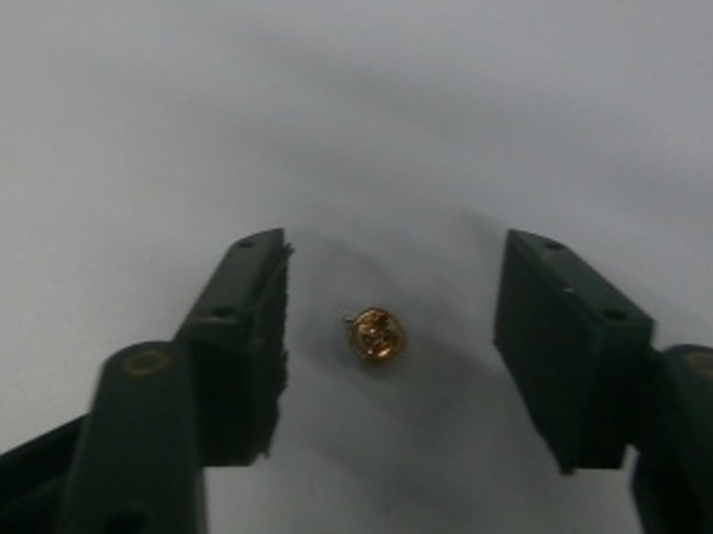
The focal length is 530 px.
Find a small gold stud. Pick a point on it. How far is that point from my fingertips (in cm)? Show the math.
Where the fingertips would meet: pixel (382, 275), depth ~ 11.2 cm
Small gold stud: pixel (374, 333), depth ~ 11.7 cm
Ahead = object depth - fingertip depth = 11.7 - 11.2 = 0.5 cm
Right of the fingertips ~ -0.1 cm
Down from the fingertips ~ 1.3 cm
Straight-line distance = sqrt(ahead**2 + right**2 + down**2) = sqrt(0.5**2 + (-0.1)**2 + 1.3**2) = 1.4 cm
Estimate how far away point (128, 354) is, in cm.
6.7
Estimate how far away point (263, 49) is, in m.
0.137
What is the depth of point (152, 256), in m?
0.124
